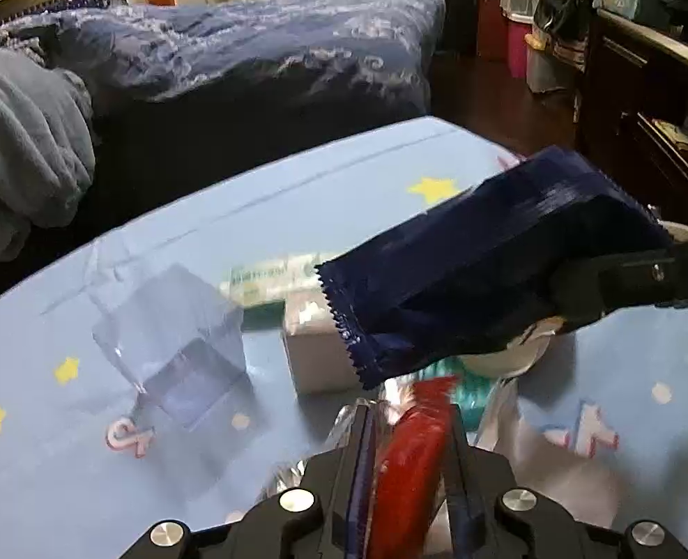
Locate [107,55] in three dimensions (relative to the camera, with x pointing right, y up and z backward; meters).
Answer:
(-0.476, 0.439, -0.661)

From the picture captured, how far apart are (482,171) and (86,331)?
367 mm

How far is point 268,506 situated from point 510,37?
286.1 centimetres

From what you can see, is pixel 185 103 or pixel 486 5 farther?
pixel 486 5

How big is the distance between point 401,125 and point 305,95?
25.2cm

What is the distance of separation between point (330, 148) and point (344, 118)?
0.842ft

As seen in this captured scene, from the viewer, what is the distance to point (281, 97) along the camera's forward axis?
0.670m

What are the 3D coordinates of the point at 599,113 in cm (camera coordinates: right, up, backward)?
(87.6, 60.9, -123.3)

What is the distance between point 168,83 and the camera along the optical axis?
0.688 m

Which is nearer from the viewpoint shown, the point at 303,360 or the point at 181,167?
the point at 303,360

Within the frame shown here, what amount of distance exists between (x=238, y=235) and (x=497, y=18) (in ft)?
9.407

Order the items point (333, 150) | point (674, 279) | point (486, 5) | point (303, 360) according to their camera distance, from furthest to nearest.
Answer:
1. point (486, 5)
2. point (333, 150)
3. point (303, 360)
4. point (674, 279)

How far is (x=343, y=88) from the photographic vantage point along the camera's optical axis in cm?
64.3

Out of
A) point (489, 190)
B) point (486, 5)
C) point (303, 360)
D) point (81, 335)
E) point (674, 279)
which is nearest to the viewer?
point (674, 279)

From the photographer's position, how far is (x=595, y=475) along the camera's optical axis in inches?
5.93

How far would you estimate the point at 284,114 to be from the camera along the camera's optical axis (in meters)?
0.686

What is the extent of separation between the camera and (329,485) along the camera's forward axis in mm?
82

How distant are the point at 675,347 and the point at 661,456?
0.280ft

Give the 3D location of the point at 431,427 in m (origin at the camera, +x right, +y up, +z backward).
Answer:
(0.021, -0.037, -0.101)

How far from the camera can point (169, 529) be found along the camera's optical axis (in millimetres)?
65

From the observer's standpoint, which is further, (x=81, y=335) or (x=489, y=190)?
(x=81, y=335)

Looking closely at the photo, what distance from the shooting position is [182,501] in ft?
0.583

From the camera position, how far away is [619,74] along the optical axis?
3.372 feet
